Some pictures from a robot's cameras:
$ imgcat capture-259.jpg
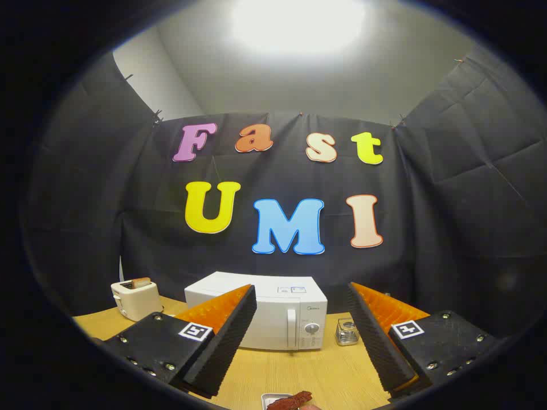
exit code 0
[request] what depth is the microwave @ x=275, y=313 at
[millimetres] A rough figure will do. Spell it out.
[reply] Four hundred two millimetres
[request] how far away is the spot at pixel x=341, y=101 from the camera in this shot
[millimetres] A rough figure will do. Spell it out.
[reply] One thousand eight hundred fifty-eight millimetres
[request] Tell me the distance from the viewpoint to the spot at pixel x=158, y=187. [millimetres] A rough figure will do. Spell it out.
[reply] Nine hundred seventy-three millimetres
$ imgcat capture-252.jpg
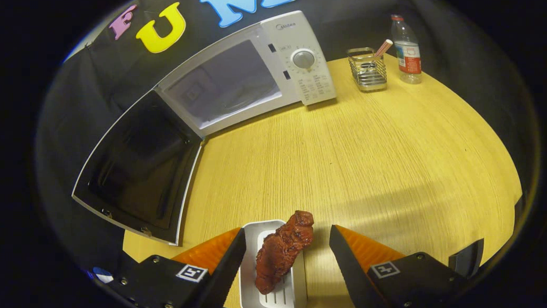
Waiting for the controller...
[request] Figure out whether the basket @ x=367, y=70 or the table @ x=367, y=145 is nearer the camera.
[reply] The table
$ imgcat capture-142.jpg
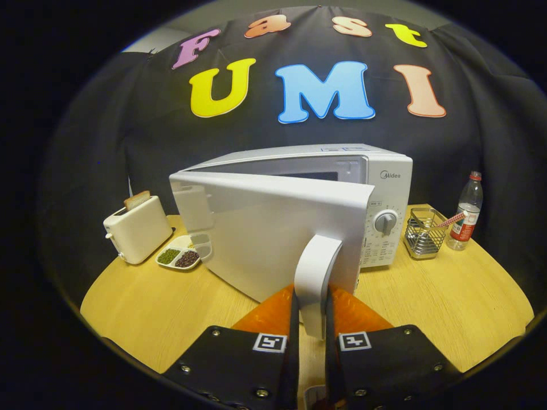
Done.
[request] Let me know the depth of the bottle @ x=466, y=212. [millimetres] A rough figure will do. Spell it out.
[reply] One hundred ninety-six millimetres
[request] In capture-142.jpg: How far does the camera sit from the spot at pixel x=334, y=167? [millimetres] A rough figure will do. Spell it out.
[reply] Two hundred thirty-seven millimetres
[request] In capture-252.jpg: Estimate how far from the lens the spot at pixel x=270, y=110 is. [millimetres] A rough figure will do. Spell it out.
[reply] Four hundred thirty-three millimetres
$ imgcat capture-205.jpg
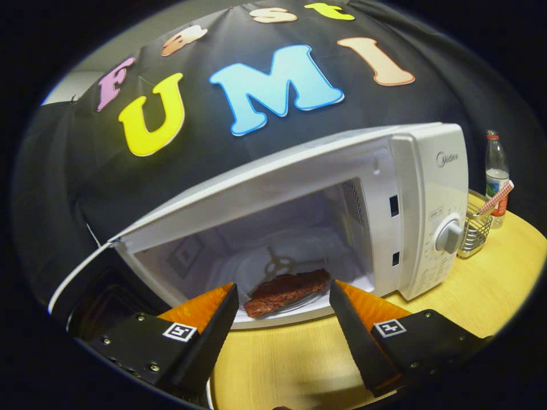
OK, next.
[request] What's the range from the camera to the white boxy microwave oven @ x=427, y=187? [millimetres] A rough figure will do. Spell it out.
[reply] Ninety-four millimetres
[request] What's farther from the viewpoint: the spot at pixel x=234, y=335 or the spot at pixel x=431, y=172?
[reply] The spot at pixel x=234, y=335
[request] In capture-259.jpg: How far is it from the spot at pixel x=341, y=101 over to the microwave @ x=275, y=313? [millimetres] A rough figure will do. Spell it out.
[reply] Two thousand four hundred fifty-six millimetres
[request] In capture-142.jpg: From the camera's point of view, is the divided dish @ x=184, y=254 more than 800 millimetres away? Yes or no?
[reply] No
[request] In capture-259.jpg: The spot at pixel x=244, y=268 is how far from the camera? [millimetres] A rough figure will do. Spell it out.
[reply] Eight hundred thirty-nine millimetres
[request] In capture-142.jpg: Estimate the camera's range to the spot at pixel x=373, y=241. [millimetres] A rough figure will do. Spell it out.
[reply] Two hundred seventy-seven millimetres
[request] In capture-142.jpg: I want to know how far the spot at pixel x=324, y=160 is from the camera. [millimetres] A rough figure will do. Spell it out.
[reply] Two hundred thirty-seven millimetres
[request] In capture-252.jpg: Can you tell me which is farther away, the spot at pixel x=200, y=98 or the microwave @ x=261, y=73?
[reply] The spot at pixel x=200, y=98
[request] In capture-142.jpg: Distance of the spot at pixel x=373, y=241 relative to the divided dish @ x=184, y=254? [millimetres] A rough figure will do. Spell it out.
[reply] Four hundred seventy-nine millimetres
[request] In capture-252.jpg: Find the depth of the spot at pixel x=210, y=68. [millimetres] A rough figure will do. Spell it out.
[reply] Three hundred five millimetres
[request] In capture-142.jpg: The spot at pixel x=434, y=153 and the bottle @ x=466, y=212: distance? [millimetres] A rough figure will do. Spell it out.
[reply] Four hundred four millimetres
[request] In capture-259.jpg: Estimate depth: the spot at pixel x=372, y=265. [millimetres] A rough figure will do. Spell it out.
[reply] Seven hundred twenty-two millimetres
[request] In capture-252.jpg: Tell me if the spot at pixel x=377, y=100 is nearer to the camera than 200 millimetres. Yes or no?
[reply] No
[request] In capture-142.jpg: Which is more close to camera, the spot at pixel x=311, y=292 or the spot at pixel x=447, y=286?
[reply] The spot at pixel x=311, y=292
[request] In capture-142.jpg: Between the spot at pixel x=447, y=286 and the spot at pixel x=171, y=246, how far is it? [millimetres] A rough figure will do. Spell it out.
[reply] Seven hundred six millimetres
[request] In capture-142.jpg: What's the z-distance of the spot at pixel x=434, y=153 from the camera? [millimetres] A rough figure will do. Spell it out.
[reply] Four hundred forty-nine millimetres
